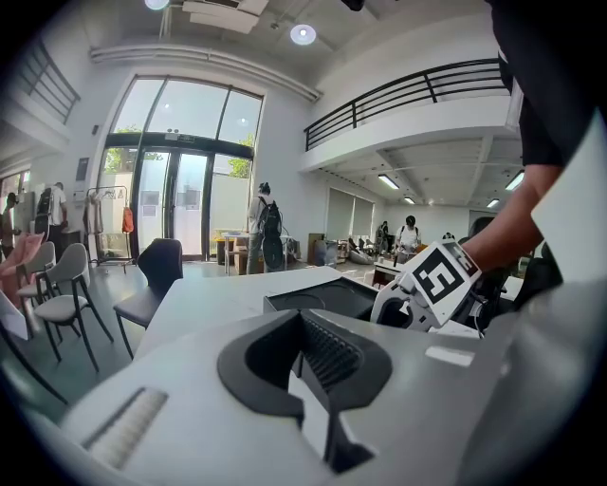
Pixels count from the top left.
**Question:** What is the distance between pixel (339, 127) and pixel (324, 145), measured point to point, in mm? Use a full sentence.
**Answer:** A string stretched from pixel (339, 127) to pixel (324, 145) would measure 581 mm.

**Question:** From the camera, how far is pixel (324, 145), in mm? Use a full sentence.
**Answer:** From the viewpoint of this photo, pixel (324, 145) is 2894 mm away.

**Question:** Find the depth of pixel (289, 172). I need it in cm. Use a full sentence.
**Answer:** In camera coordinates, pixel (289, 172) has a depth of 364.4 cm.

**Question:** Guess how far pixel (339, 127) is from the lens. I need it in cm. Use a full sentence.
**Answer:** The distance from the camera to pixel (339, 127) is 275.7 cm.

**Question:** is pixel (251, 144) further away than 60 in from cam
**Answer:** yes

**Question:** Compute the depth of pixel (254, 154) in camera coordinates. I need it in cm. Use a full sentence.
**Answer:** Pixel (254, 154) appears at a camera distance of 314.2 cm.

